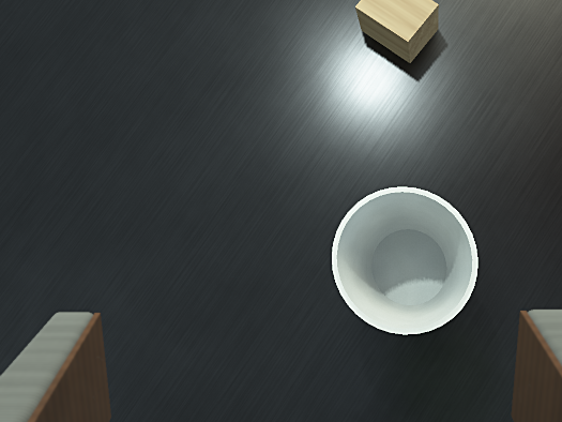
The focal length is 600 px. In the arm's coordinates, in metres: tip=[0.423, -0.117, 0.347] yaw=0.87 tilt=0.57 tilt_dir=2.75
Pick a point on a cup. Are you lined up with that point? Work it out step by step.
Cup: pixel (405, 260)
Going straight down, the gripper lands at: (398, 322)
Offset right in the image ≈ 0.003 m
Offset up in the image ≈ 0.038 m
Image right, in the arm's axes = (cos(yaw), sin(yaw)) = (cos(0.87), sin(0.87)) = (0.645, 0.764)
Image up, in the arm's axes = (-sin(yaw), cos(yaw)) = (-0.764, 0.645)
Move = offset right · image right + offset up · image up = 0.003 · (0.645, 0.764) + 0.038 · (-0.764, 0.645) = (-0.027, 0.027) m
Goal = tip + move = (0.423, -0.117) + (-0.027, 0.027) = (0.396, -0.090) m
Distance to move = √((-0.027)² + 0.027²) = 0.038 m
Lined up (within 0.02 m)? 0.038 ≥ 0.02, so no
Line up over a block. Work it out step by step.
Block: pixel (397, 16)
Going straight down, the gripper lands at: (398, 322)
Offset right in the image ≈ 0.010 m
Offset up in the image ≈ 0.206 m
Image right, in the arm's axes = (cos(yaw), sin(yaw)) = (cos(0.87), sin(0.87)) = (0.645, 0.764)
Image up, in the arm's axes = (-sin(yaw), cos(yaw)) = (-0.764, 0.645)
Move = offset right · image right + offset up · image up = 0.010 · (0.645, 0.764) + 0.206 · (-0.764, 0.645) = (-0.151, 0.141) m
Goal = tip + move = (0.423, -0.117) + (-0.151, 0.141) = (0.272, 0.024) m
Distance to move = √((-0.151)² + 0.141²) = 0.207 m
Lined up before the move (within 0.02 m)? 0.207 ≥ 0.02, so no
